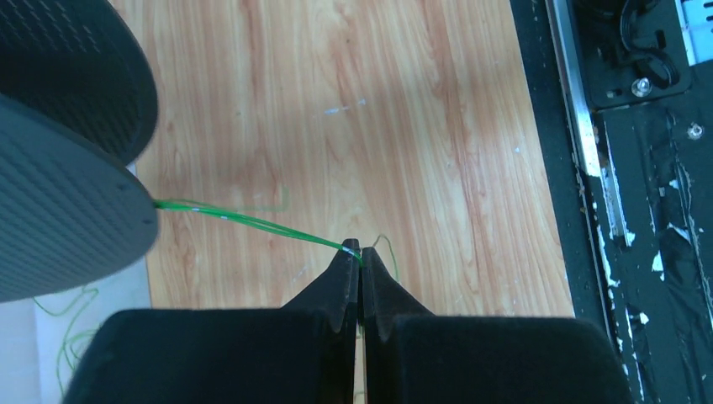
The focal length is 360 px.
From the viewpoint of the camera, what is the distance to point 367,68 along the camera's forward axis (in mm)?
351

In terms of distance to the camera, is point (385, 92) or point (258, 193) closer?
point (385, 92)

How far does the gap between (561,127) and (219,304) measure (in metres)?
0.37

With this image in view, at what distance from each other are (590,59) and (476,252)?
7.29 inches

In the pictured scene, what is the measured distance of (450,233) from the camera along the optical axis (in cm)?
32.2

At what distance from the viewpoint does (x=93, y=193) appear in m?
0.12

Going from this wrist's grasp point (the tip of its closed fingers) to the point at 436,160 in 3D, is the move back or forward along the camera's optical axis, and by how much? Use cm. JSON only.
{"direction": "forward", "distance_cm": 17.9}

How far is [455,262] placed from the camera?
0.32 meters

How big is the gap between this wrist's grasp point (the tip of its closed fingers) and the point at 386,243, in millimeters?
188

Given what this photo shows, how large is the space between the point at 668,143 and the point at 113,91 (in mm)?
370

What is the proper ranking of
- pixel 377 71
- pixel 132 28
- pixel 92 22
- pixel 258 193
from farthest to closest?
1. pixel 132 28
2. pixel 258 193
3. pixel 377 71
4. pixel 92 22

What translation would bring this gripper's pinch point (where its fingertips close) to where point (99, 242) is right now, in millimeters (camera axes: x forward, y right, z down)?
(6, -113, -3)

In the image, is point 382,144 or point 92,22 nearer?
point 92,22

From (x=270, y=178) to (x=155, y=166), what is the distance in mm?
147

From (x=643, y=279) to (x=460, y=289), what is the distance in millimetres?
141

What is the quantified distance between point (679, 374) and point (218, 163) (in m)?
0.45

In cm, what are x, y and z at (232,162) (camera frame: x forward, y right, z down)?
(38.2, -13.8, -4.5)

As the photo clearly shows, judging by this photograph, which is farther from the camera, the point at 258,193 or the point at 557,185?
the point at 258,193

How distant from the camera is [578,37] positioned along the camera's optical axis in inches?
11.83

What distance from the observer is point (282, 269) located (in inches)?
14.18

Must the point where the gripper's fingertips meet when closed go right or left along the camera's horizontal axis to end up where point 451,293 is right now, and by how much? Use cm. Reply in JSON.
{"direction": "right", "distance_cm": 7.9}

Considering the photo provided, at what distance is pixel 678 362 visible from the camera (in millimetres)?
272

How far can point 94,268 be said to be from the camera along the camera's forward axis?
176 mm

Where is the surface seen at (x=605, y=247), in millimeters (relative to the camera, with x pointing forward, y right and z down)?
(291, 197, 33)

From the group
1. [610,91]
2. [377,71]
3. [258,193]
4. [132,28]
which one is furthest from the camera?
[132,28]

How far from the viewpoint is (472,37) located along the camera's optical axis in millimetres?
328

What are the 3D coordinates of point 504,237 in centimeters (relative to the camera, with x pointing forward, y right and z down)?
(31.0, 12.1, 2.7)
